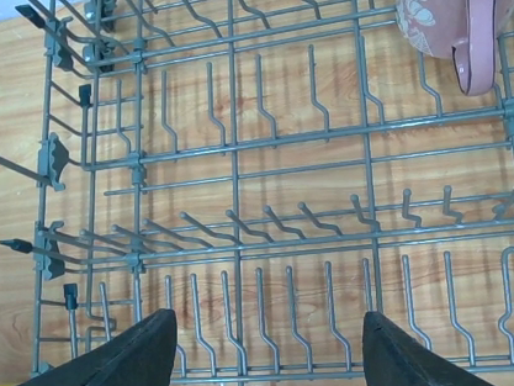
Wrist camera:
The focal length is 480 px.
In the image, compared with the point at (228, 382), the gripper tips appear higher.
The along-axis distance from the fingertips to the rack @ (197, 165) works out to 272 mm.
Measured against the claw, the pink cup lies right.
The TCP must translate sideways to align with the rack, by 78 mm left.
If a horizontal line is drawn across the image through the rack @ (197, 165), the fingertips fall below it.
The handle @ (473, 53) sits 246 mm from the gripper's fingertips.
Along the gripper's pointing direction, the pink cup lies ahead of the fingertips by 234 mm.
